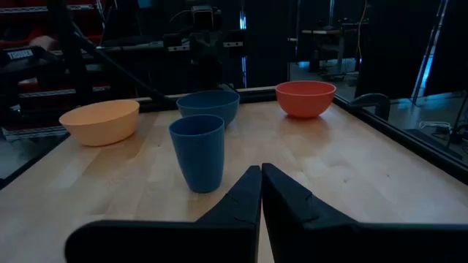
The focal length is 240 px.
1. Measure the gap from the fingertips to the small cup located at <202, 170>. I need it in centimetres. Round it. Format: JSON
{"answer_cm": 23}
